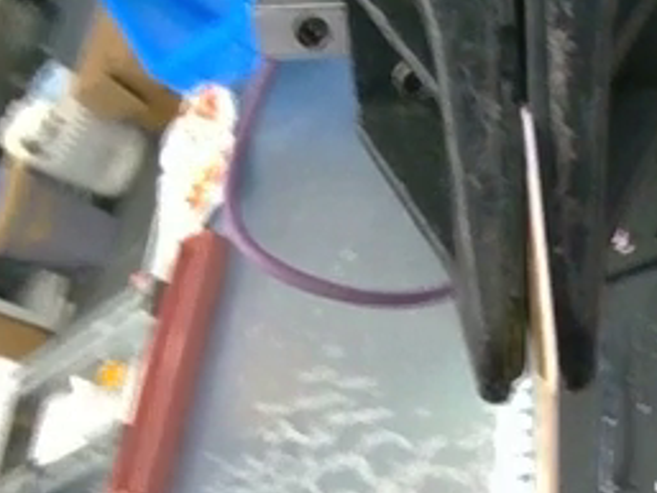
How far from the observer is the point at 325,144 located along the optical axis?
0.789 m

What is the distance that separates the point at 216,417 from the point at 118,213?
3220 mm

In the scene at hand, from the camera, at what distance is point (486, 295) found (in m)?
0.127

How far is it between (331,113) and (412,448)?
309 millimetres

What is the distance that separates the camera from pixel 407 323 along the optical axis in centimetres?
61.5

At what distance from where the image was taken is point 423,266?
625mm

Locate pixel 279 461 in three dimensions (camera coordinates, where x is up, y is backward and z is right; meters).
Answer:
(-0.129, -0.674, -0.027)

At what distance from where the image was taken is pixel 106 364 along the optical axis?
0.921 metres

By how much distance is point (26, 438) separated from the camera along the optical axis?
39.96 inches

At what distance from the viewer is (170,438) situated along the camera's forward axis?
788mm

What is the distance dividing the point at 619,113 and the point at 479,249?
56mm

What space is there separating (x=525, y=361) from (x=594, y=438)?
0.351 m

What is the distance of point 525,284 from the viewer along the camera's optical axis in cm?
12.7

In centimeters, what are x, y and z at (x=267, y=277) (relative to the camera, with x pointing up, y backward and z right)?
(-2.2, -78.3, -3.7)

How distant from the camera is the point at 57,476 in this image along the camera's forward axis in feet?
2.975

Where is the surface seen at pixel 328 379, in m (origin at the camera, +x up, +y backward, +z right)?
(-0.078, -0.662, 0.002)
